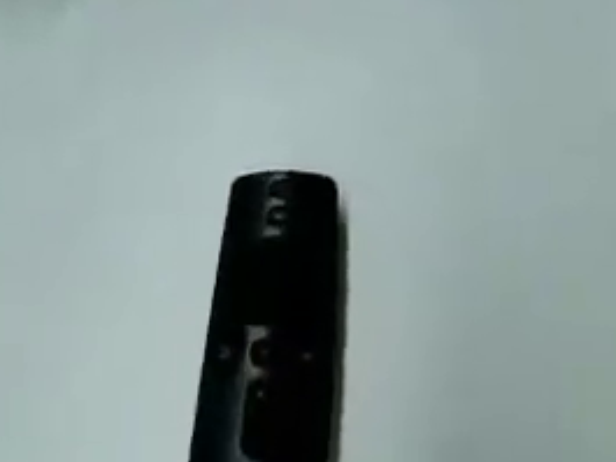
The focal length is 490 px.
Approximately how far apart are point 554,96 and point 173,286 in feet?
0.687

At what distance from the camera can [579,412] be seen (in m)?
0.141

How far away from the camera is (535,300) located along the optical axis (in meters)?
0.164

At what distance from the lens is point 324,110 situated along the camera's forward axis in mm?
217

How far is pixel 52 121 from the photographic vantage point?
0.224 m

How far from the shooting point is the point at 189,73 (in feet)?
0.778

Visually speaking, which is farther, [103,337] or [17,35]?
[17,35]

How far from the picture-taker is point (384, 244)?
0.177 metres

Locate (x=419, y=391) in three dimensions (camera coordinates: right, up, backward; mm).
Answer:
(36, -49, -147)

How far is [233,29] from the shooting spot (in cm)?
25.9

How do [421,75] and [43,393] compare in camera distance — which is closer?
[43,393]

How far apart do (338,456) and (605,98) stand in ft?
0.773

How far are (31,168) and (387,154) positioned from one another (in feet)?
0.530

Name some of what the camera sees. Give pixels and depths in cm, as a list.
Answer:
- black remote control [261,414]: 12.6 cm
- white table [586,335]: 15.7 cm

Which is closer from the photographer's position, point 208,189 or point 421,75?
point 208,189

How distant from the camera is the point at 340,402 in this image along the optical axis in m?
0.145

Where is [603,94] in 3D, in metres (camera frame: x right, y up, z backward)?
(0.167, 0.084, -0.235)

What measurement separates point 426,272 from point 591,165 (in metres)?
0.108
